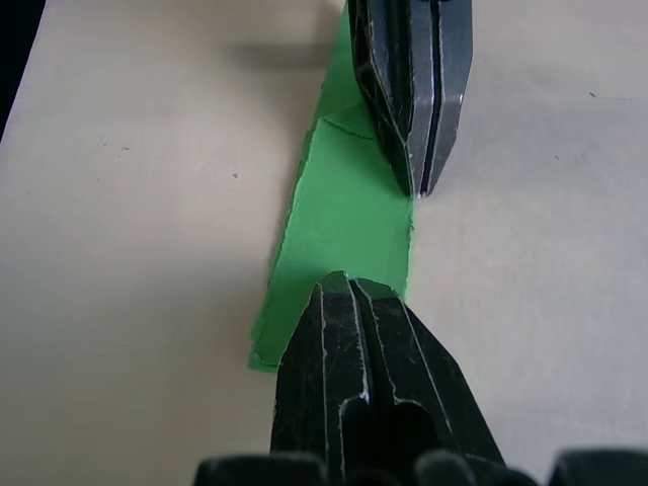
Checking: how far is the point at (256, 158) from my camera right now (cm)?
12.5 cm
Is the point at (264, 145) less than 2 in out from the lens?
no
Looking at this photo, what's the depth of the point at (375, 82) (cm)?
11.0 cm
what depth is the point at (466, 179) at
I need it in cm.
12.3 cm
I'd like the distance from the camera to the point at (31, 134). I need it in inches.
4.8 in
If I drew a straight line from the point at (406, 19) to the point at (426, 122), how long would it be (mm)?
27 mm
